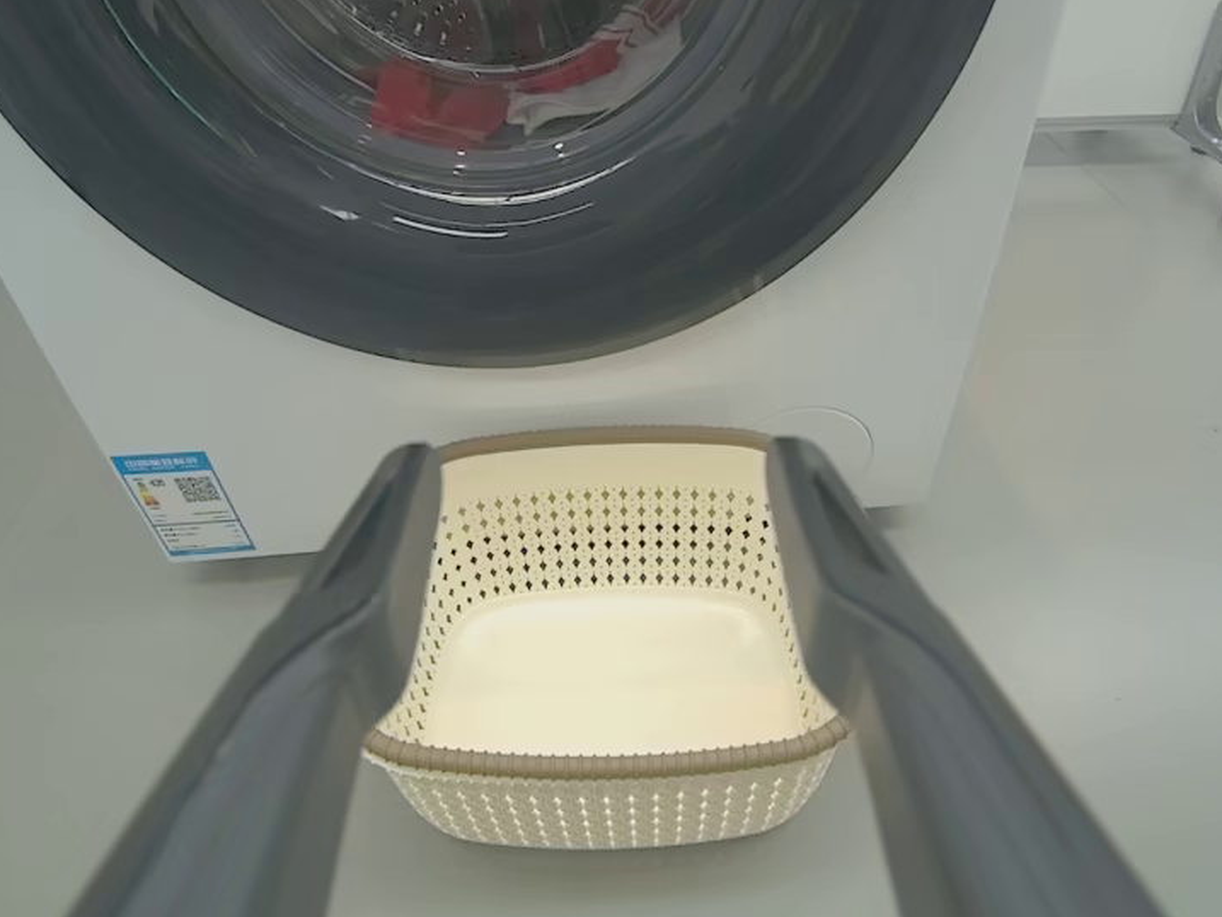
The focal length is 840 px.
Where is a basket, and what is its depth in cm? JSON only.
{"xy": [609, 723], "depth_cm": 52.9}
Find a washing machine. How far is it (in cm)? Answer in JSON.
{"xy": [464, 50], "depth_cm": 45.6}
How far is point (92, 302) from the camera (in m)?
0.469
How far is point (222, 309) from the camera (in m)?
0.475
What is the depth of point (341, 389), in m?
0.517
